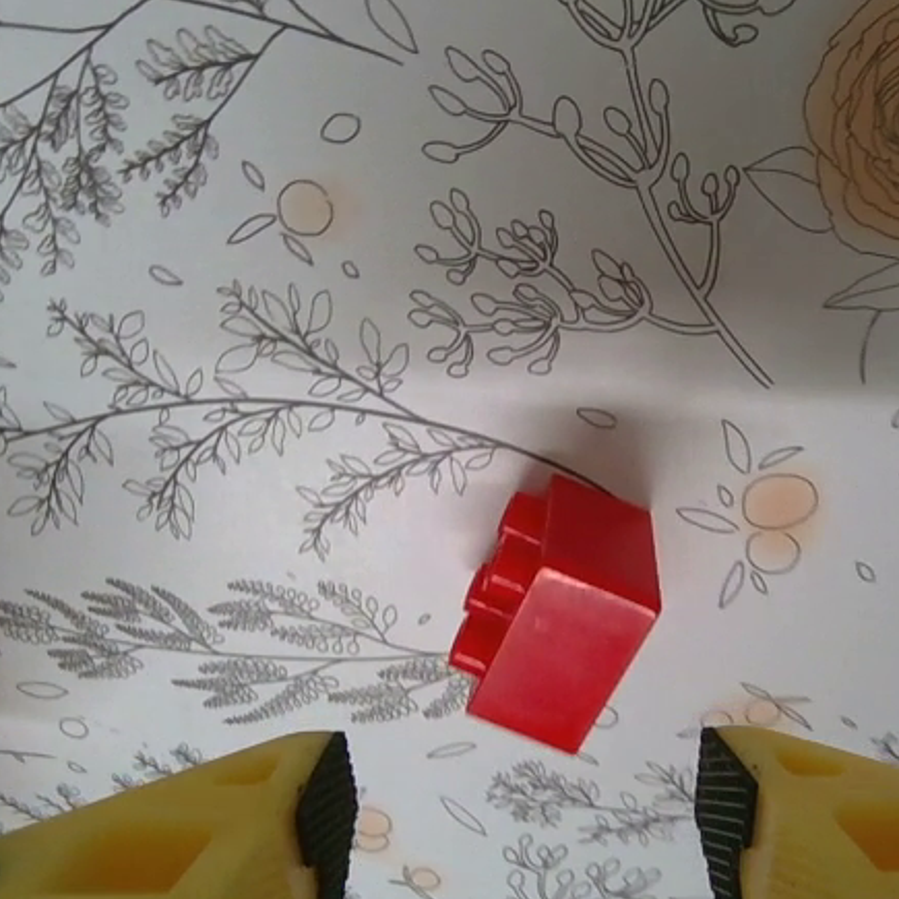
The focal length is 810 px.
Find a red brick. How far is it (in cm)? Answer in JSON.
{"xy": [563, 614], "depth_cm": 11.7}
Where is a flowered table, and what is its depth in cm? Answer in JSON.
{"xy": [98, 129], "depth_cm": 12.8}
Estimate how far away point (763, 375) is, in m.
0.13
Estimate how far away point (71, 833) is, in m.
0.07
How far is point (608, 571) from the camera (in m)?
0.12
